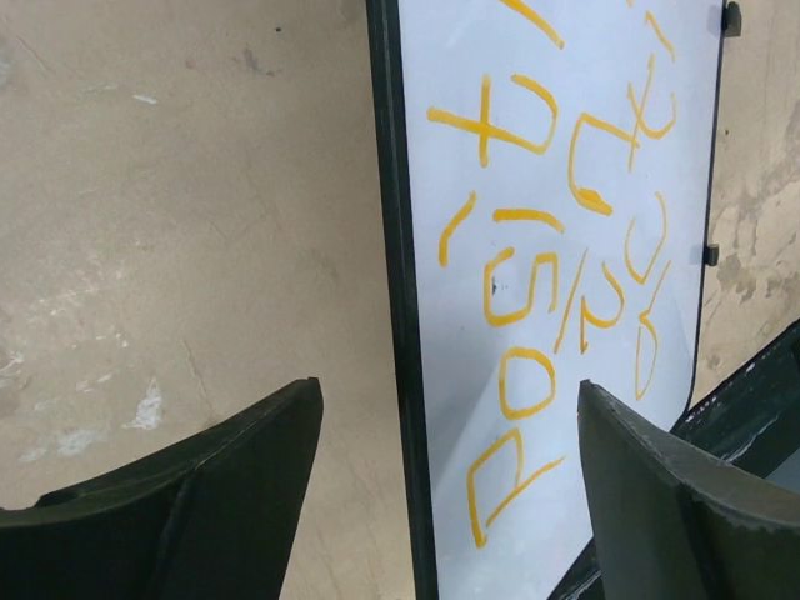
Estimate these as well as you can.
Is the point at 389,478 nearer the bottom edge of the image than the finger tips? yes
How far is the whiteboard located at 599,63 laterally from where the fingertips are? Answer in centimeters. 5.4 centimeters right
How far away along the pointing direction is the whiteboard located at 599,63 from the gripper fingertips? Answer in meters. 0.117 meters
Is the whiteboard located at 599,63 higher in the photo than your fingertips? yes
